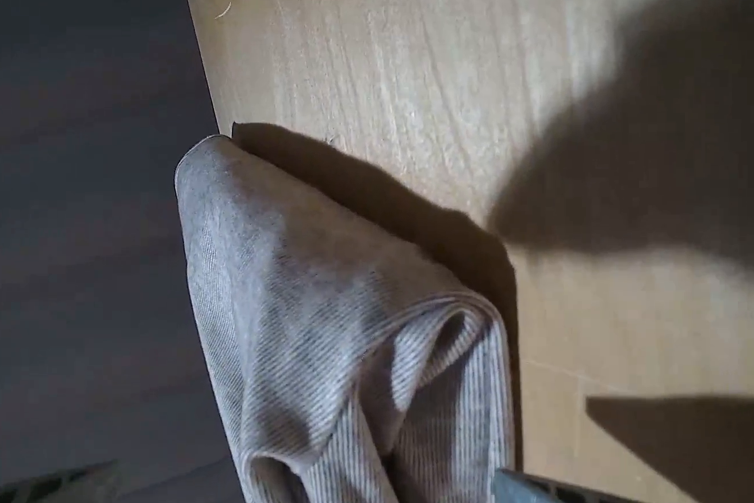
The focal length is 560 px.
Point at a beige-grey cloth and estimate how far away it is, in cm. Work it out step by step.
Pixel: (358, 369)
Opposite edges: (233, 459), (510, 405)
Apparent span = sqrt((510 - 233)^2 + (459 - 405)^2) = 282 px
Actual span ≈ 7.6 cm
Distance from the camera = focal length * actual span / apparent span = 560 * 7.6 / 282 = 15.1 cm
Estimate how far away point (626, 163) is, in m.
0.094
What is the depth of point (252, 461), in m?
0.149
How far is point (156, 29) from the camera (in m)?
0.777
